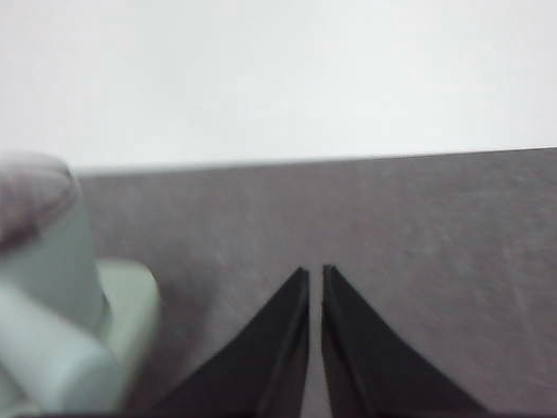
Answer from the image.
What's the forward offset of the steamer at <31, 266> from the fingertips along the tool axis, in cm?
Around 11.0cm forward.

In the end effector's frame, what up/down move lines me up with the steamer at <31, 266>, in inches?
It's 2.6in down in the gripper's frame.

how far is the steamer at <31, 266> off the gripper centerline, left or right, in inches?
I'd say 5.7in to the left.

